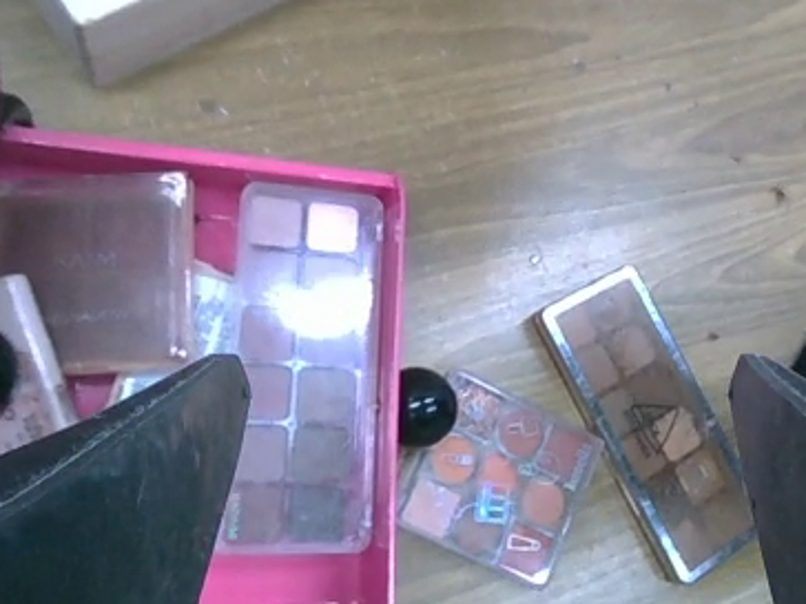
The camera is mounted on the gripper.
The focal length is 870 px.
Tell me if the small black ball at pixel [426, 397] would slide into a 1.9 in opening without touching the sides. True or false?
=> True.
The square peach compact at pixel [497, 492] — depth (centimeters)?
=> 34.0 cm.
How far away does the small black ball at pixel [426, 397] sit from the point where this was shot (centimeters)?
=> 31.6 cm.
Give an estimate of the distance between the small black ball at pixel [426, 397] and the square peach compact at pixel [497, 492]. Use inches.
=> 2.1 in.
